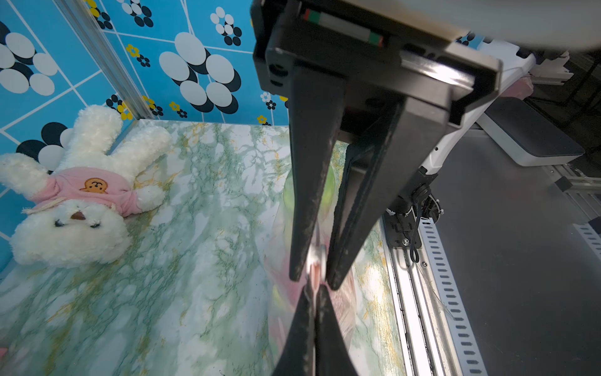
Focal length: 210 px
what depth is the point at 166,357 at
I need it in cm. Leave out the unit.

32.2

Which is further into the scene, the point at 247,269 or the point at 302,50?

point at 247,269

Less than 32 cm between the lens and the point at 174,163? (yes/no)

No

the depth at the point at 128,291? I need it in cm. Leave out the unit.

37.3

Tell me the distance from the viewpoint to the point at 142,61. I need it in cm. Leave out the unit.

58.9

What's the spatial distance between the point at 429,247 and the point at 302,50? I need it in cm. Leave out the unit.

49.3

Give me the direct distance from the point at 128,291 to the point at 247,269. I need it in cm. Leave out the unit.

20.5

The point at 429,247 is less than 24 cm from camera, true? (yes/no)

No

